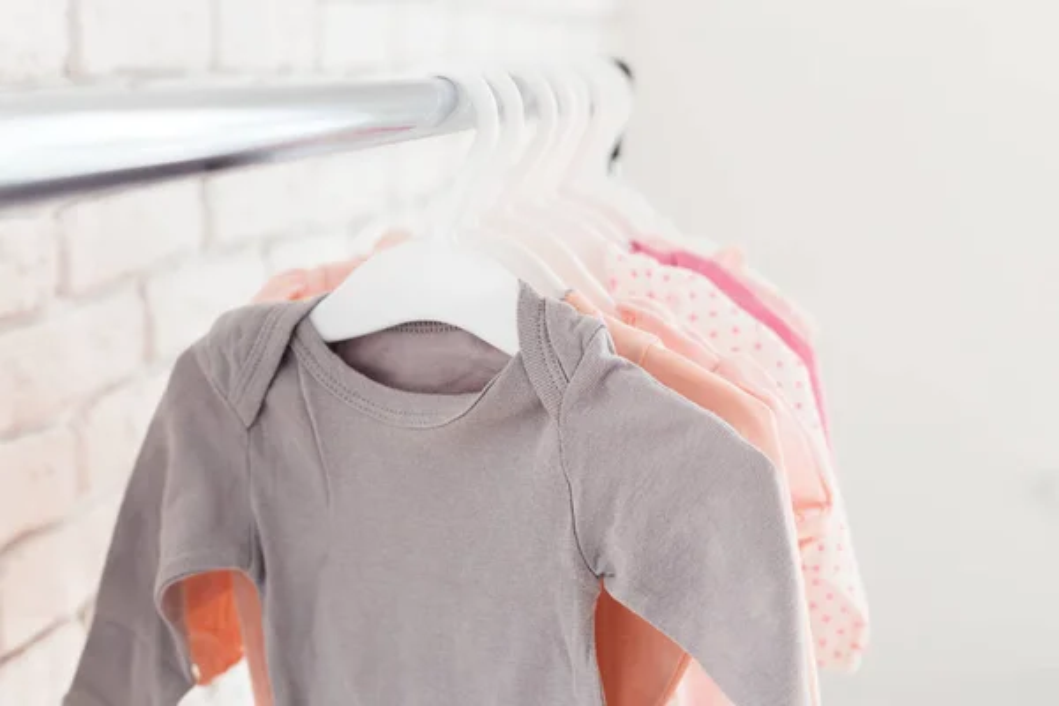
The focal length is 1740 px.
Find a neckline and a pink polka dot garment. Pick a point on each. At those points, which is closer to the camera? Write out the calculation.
Neckline: pixel (405, 399), depth ~ 81.4 cm
Pink polka dot garment: pixel (796, 390), depth ~ 96.3 cm
Comparison: 81.4 < 96.3
Closer: neckline
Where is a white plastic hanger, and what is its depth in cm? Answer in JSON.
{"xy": [433, 267], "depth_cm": 80.2}
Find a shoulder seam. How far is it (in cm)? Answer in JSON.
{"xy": [563, 458], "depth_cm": 76.6}
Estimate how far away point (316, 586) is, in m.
0.857
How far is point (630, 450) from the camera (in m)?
0.744
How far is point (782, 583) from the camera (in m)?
0.720
